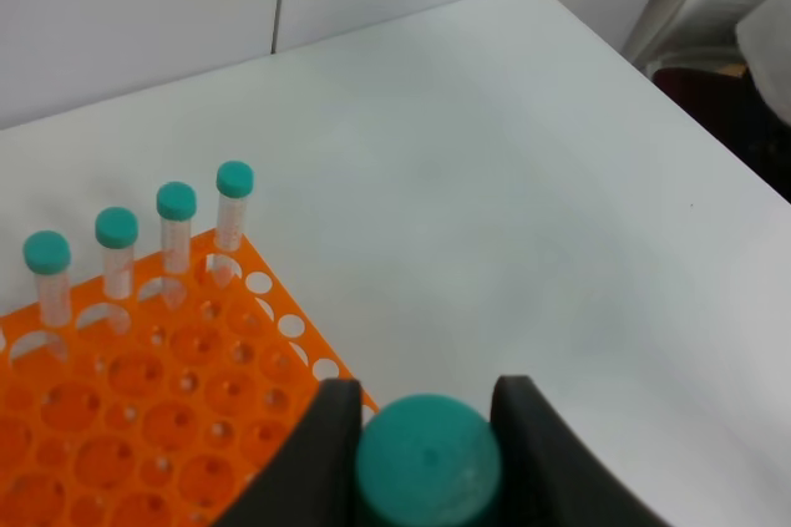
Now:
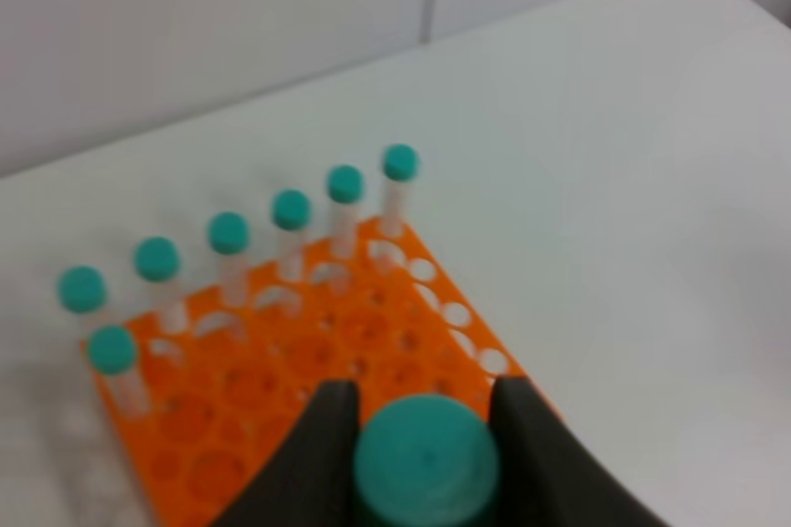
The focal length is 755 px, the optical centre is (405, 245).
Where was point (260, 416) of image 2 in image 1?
[83, 437]
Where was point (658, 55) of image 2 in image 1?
[493, 74]
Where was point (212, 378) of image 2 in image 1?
[31, 399]
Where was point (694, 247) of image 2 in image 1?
[518, 258]
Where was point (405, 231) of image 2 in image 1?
[242, 244]
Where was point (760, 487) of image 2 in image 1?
hidden
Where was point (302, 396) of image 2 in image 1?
[130, 414]
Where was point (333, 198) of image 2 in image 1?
[163, 215]
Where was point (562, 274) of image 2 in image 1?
[397, 285]
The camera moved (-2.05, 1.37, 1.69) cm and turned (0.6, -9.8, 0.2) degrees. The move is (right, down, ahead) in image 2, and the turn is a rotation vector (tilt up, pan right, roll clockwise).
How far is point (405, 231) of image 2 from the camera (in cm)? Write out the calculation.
Match in image 1: (242, 244)
Lens distortion: small
With the camera's turn undone = (242, 244) rotated by (-0.6, 9.8, -0.2) degrees = (374, 252)
Parallax in x = 374 - 405 = -31 px
Pixels from centre = 374 - 405 = -31 px
Depth = (focal length × move right - pixels from centre × move ahead) / parallax = (755 × (-2.05) - (-31) × 1.69) / (-31) = (-1547.75 - (-52.39)) / (-31) = -1495.36 / (-31) = 48.2 cm
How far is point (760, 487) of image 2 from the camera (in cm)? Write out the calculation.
Match in image 1: hidden, so can't triangulate
Depth ≈ 43.0 cm
